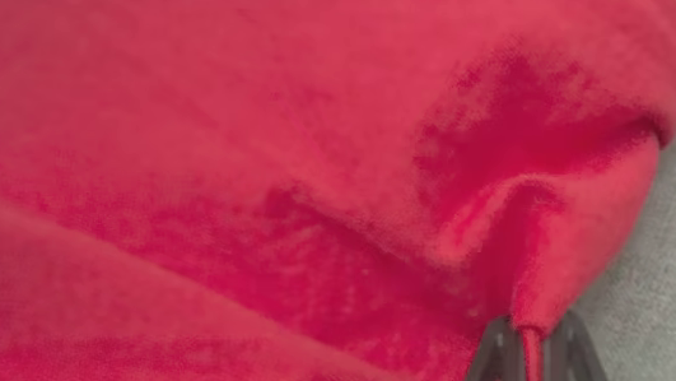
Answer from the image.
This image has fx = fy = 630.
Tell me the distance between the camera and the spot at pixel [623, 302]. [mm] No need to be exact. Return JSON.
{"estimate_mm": 103}
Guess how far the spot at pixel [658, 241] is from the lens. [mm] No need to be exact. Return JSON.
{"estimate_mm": 110}
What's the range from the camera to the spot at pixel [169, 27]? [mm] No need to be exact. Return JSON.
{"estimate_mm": 123}
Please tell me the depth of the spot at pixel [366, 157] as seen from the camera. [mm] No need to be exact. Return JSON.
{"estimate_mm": 102}
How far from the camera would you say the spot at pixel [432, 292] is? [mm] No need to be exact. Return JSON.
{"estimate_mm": 97}
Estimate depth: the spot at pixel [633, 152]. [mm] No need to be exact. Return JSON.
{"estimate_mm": 103}
